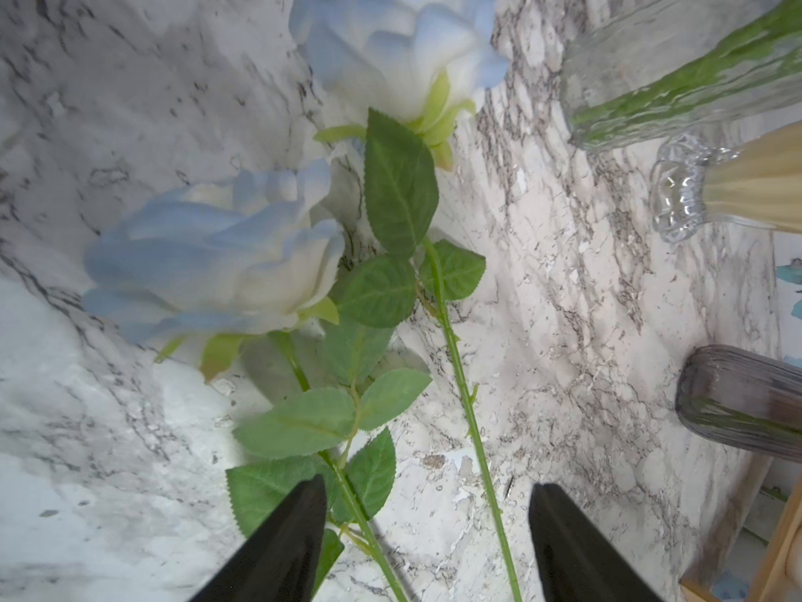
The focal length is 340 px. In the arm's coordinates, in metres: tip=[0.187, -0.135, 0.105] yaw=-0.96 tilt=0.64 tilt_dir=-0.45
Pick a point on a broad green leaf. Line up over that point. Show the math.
Broad green leaf: at (400, 170)
Where the gripper would land: (343, 401)
Error right in the image: about 0.014 m
Error up in the image: about 0.089 m
Image right, in the arm's axes = (cos(yaw), sin(yaw)) = (cos(-0.96), sin(-0.96)) = (0.574, -0.819)
Image up, in the arm's axes = (-sin(yaw), cos(yaw)) = (0.819, 0.574)
Move = error right * image right + error up * image up = 0.014 * (0.574, -0.819) + 0.089 * (0.819, 0.574) = (0.081, 0.040) m
Goal = tip + move = (0.187, -0.135) + (0.081, 0.040) = (0.268, -0.095) m
Distance to move = sqrt(0.081^2 + 0.040^2) = 0.090 m
Lined up before moving (within 0.02 m)? 0.090 >= 0.02, so no
